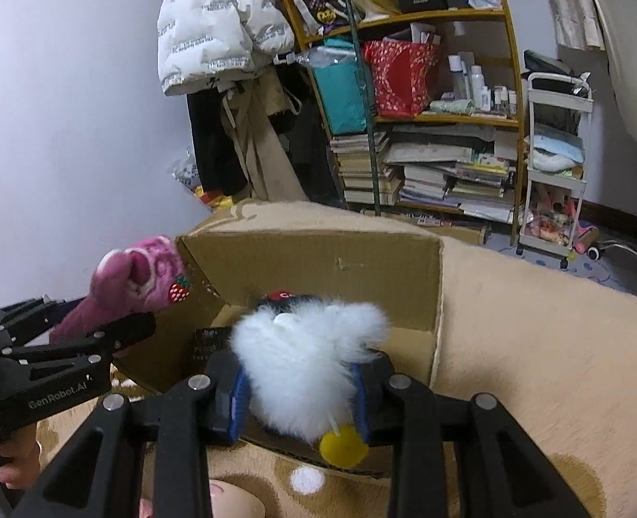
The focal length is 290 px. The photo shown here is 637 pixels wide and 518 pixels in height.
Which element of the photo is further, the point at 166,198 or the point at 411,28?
the point at 166,198

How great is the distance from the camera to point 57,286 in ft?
2.820

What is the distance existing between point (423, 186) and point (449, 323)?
793 mm

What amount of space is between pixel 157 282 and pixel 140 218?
1167 mm

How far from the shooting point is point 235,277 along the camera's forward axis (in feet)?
0.938

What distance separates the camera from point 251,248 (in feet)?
0.812

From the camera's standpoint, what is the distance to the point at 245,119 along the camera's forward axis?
0.979m

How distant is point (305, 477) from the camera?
17.8 centimetres

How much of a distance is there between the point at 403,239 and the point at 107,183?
1.226 meters

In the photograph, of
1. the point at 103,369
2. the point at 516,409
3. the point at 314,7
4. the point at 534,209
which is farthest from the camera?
the point at 534,209

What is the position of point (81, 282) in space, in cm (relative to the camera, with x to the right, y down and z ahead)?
(-101.3, 10.8, 94.4)

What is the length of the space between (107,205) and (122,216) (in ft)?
0.274

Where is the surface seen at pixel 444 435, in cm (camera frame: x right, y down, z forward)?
(3.6, 4.9, 6.5)

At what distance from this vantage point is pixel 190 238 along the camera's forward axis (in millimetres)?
266

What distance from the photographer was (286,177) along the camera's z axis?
1.118 meters

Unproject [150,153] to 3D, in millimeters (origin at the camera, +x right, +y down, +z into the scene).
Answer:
(-713, -454, 1044)

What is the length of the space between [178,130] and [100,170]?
1.294 ft

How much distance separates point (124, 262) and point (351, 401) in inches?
5.58

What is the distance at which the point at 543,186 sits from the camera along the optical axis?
733 millimetres

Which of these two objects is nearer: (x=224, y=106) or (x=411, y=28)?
(x=411, y=28)

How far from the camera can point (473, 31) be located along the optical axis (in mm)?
670

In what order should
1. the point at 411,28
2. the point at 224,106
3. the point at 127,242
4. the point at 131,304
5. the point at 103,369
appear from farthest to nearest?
the point at 127,242 > the point at 224,106 > the point at 411,28 > the point at 131,304 > the point at 103,369

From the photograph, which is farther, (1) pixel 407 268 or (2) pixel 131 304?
(1) pixel 407 268
